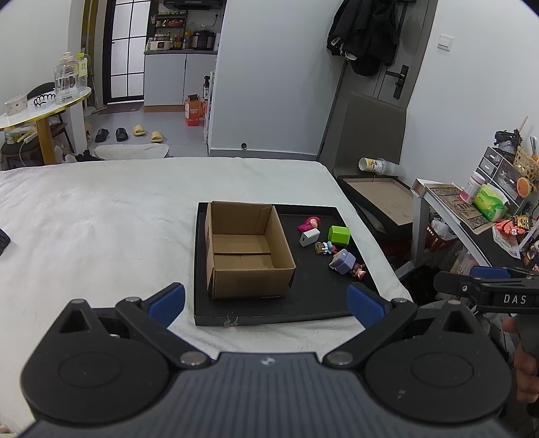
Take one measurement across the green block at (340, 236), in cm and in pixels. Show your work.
Physical span ≈ 5.5 cm
Endpoints: (327, 234), (349, 238)
Span in the image = √((349 − 327)² + (238 − 234)²) = 22 px
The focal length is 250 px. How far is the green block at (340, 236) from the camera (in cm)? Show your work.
Distance from the camera = focal length × physical span / span in the image = 250 × 5.5 / 22 = 62.5 cm
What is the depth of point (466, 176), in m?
0.729
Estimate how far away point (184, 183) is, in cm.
70.9
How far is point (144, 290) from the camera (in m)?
0.420
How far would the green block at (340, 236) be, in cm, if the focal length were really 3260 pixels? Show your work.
Distance from the camera = focal length × physical span / span in the image = 3260 × 5.5 / 22 = 815.0 cm
